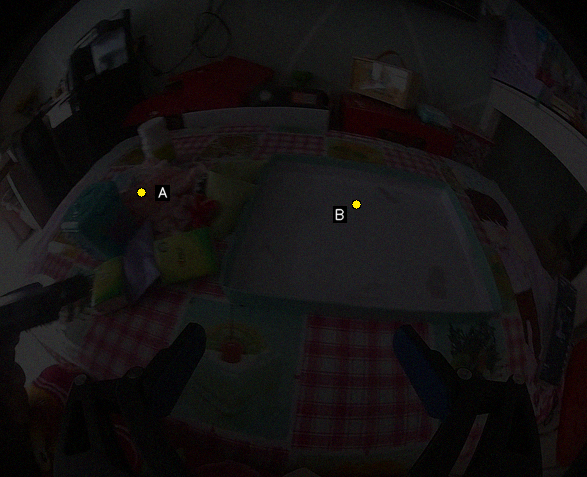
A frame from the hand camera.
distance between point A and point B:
29.7 centimetres.
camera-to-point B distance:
29.1 centimetres.
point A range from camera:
24.6 centimetres.
